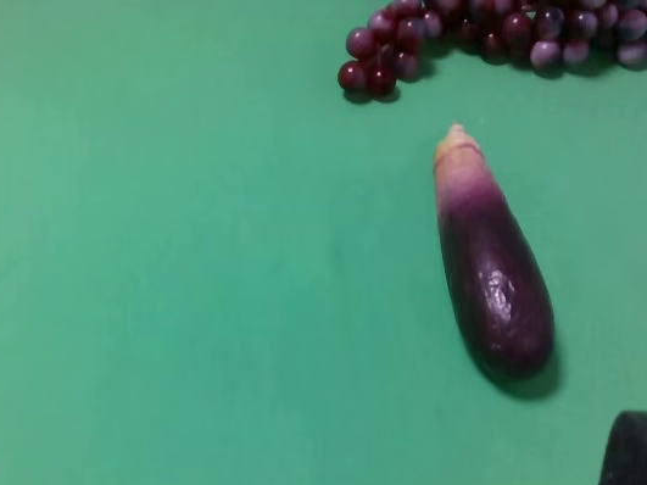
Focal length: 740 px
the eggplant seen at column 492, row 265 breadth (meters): 0.040
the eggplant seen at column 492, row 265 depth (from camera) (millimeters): 355
